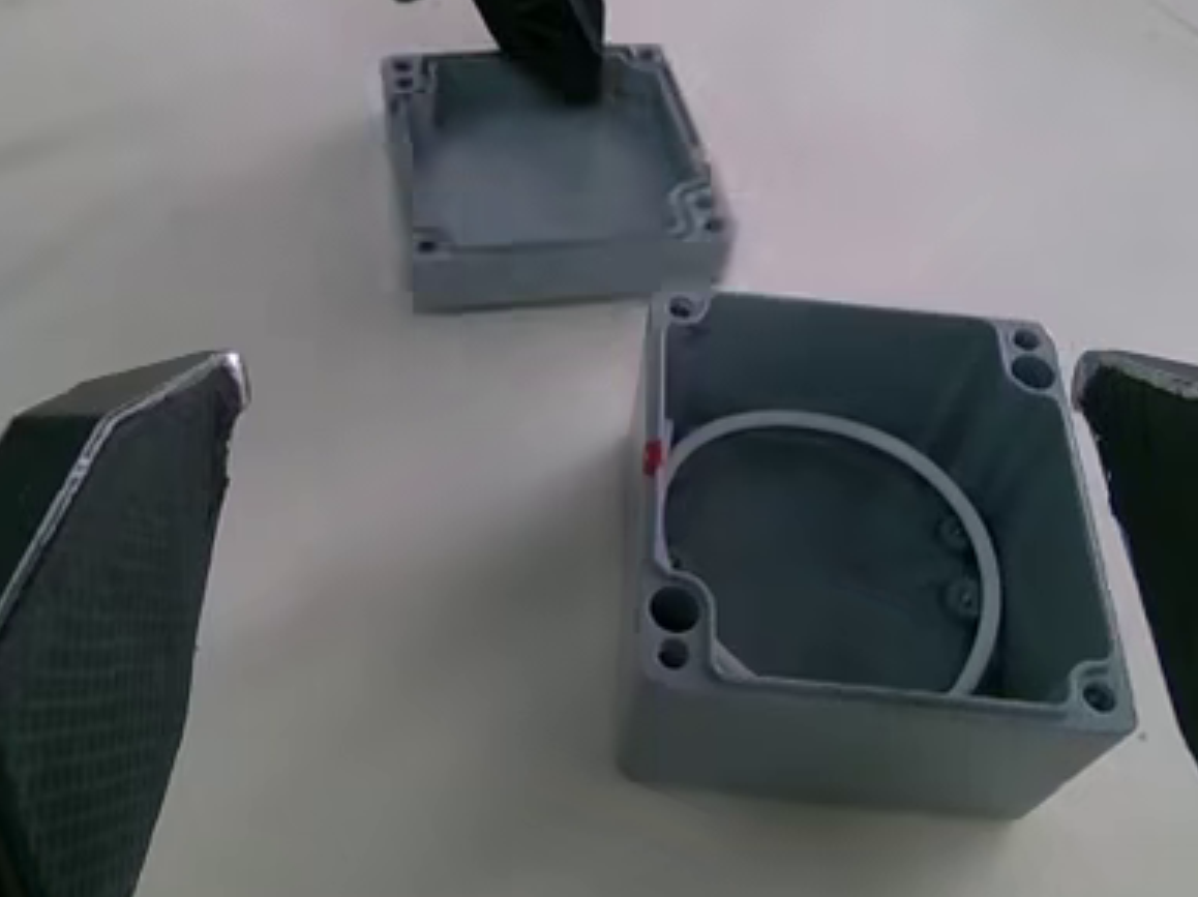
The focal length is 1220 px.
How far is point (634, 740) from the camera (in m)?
0.19
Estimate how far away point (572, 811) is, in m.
0.19
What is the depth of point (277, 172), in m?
0.28
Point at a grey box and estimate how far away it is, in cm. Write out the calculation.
Pixel: (805, 606)
Edges: (863, 801), (908, 313)
Span in pixels = sqrt((908 - 863)**2 + (801 - 313)**2) = 490 px
True span ~ 8.0 cm
Depth = focal length * true span / span in pixels = 1220 * 8.0 / 490 = 19.9 cm
